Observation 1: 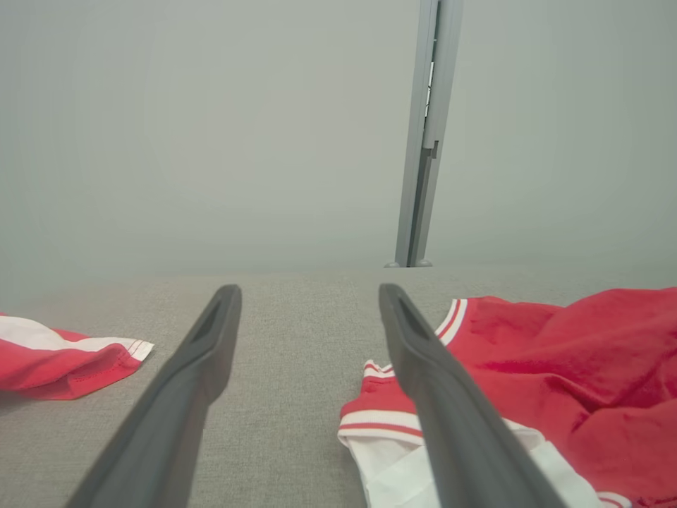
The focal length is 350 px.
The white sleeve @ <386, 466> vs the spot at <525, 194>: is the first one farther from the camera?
No

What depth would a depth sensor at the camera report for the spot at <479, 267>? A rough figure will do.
485 millimetres

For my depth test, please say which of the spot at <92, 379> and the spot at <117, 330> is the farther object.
The spot at <117, 330>

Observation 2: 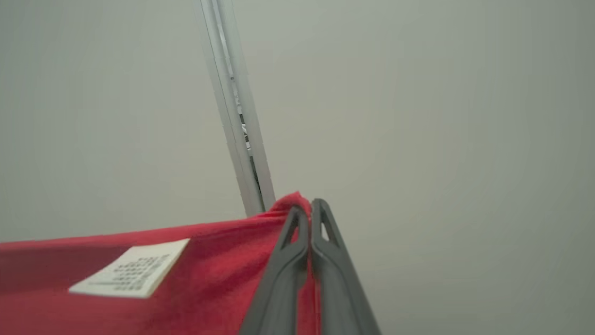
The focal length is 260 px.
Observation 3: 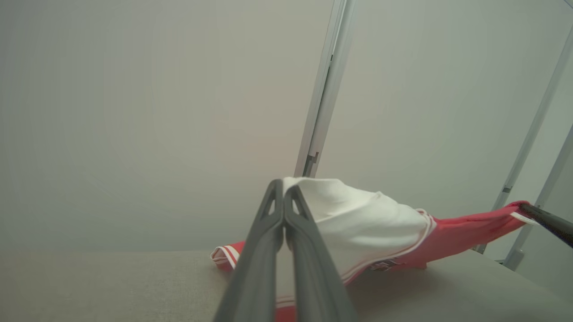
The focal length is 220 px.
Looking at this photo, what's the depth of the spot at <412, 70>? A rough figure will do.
661 millimetres

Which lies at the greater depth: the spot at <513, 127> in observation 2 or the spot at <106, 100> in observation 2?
The spot at <106, 100> in observation 2

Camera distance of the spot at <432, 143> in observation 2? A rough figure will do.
535 millimetres

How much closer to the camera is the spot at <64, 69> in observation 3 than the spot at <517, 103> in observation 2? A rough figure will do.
81 millimetres

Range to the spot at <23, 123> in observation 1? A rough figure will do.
576 millimetres

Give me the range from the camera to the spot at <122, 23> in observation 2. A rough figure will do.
562 millimetres

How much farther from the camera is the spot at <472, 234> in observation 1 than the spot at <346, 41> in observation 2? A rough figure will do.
275 millimetres

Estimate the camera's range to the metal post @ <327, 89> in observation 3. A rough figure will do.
607 millimetres

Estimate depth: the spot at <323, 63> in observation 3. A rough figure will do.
579 millimetres

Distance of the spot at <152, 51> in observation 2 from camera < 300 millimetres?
No

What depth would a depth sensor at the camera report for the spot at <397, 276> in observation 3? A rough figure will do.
377 millimetres

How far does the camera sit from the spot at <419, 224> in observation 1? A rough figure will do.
771 millimetres

